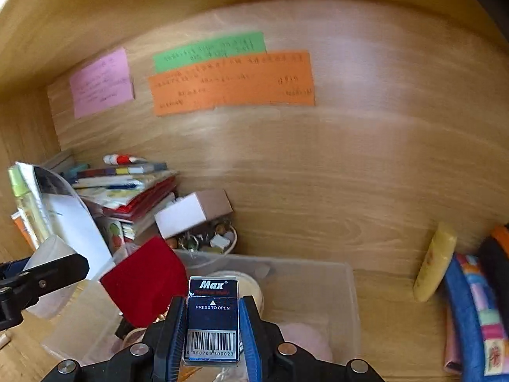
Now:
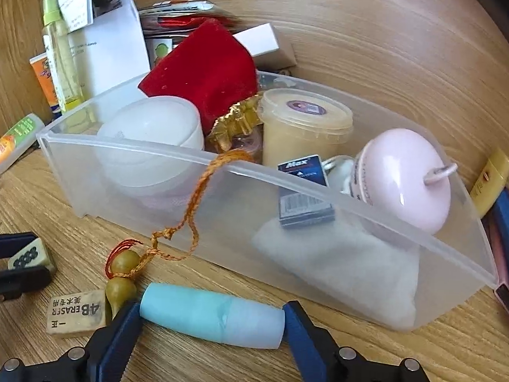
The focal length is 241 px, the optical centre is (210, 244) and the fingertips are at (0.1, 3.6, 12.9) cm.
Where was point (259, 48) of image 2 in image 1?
[190, 221]
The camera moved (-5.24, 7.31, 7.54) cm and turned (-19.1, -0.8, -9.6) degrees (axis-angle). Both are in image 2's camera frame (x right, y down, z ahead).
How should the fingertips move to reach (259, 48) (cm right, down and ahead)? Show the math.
Same point in image 1: (190, 221)
Lens distortion: too large to triangulate
Estimated depth: about 17.4 cm
Right of the camera: about 4.8 cm
Down from the camera: about -19.1 cm
Offset = (right, down, depth) - fingertips = (4.8, -19.1, 17.4) - (0.1, 3.6, 12.9) = (4.7, -22.7, 4.5) cm
Is that point where the fingertips would close? no
